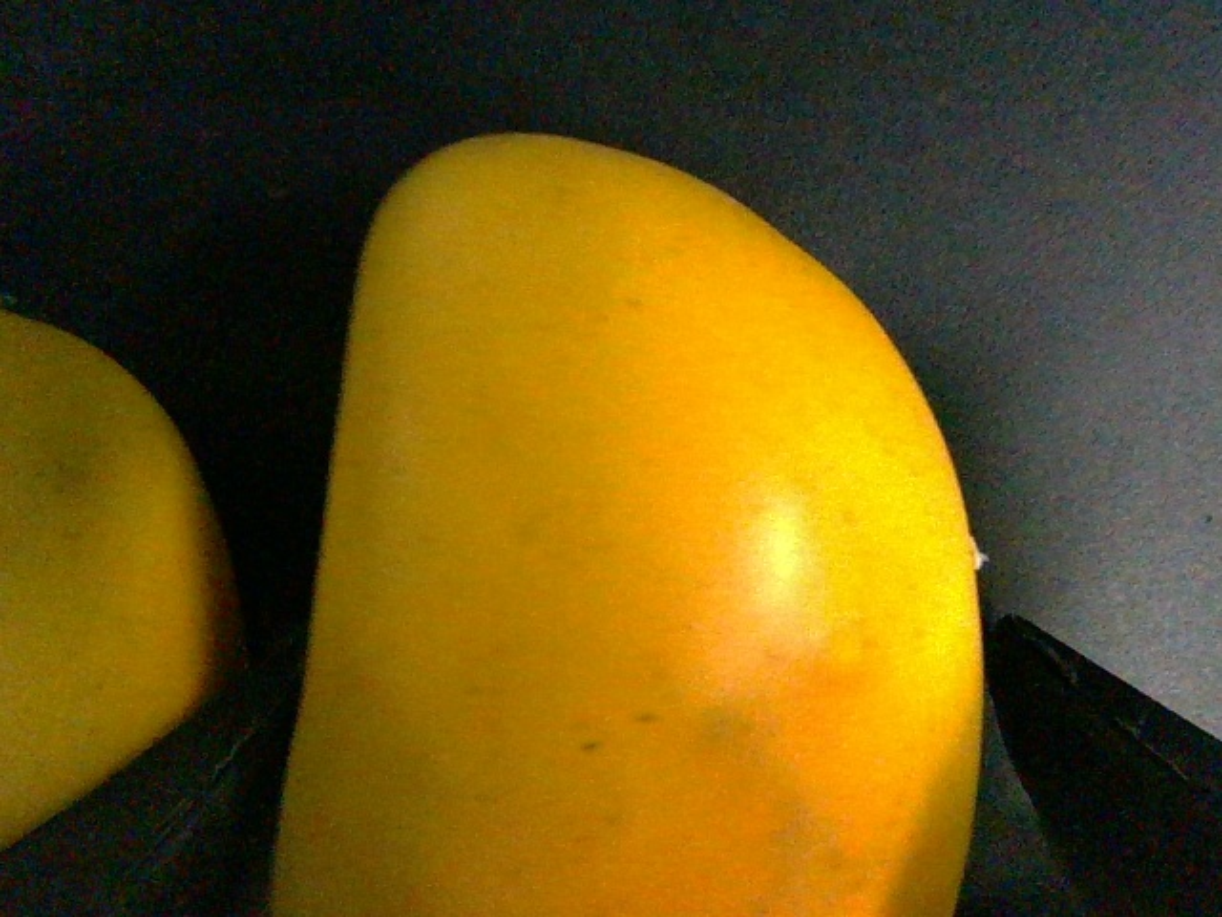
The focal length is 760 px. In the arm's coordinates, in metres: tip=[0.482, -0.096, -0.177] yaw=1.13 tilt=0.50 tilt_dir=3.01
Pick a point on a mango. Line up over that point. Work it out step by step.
Mango: pixel (631, 554)
Spot straight below the gripper: (671, 638)
Gap right in the picture ≈ 0.000 m
Gap up in the picture ≈ 0.017 m
Picture right, in the arm's axes = (cos(yaw), sin(yaw)) = (cos(1.13), sin(1.13)) = (0.427, 0.904)
Picture up, in the arm's axes = (-sin(yaw), cos(yaw)) = (-0.904, 0.427)
Move = gap right × picture right + gap up × picture up = 0.000 × (0.427, 0.904) + 0.017 × (-0.904, 0.427) = (-0.015, 0.007) m
Target = tip + move = (0.482, -0.096) + (-0.015, 0.007) = (0.467, -0.089) m
Distance to move = √((-0.015)² + 0.007²) = 0.017 m
Lined up to begin with (within 0.02 m)? 0.017 < 0.02, so yes
